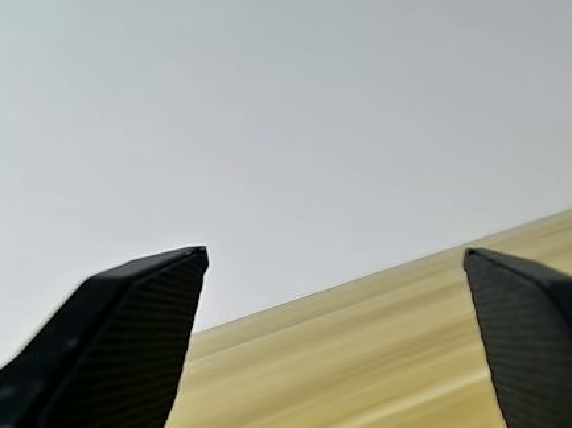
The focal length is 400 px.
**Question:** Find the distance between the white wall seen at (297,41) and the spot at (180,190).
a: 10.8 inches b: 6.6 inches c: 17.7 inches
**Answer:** a: 10.8 inches

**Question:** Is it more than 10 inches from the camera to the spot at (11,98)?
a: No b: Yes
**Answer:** b: Yes

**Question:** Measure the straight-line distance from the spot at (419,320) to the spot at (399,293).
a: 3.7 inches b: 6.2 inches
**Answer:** a: 3.7 inches

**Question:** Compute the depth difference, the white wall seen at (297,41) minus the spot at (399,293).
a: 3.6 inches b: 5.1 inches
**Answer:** a: 3.6 inches

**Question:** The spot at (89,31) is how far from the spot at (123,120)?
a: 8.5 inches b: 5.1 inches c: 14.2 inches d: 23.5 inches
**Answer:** b: 5.1 inches

